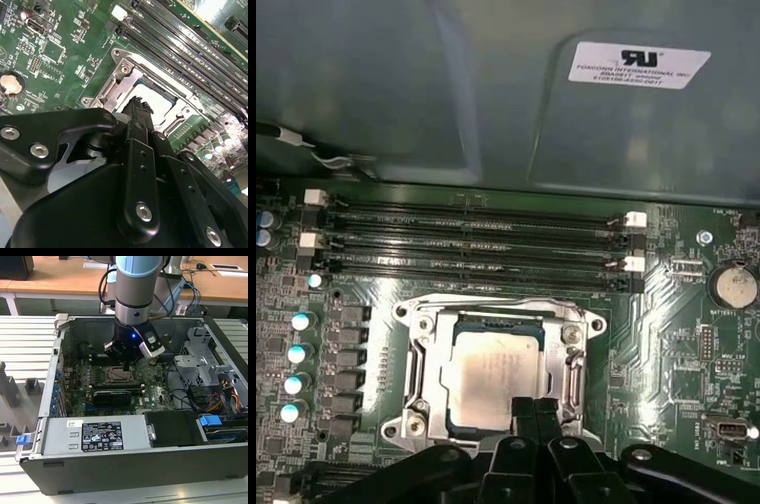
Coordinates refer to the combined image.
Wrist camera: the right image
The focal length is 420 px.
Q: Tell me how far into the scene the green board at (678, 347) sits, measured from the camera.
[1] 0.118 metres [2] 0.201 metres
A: 2
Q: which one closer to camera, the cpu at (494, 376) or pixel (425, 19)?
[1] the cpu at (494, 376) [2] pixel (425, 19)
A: 2
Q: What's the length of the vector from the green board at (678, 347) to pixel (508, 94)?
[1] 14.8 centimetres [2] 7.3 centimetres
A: 1
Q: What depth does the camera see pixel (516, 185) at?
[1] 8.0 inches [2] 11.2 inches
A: 1
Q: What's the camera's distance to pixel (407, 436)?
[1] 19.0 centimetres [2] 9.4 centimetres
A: 1
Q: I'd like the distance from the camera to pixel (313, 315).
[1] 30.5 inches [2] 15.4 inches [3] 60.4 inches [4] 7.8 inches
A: 4
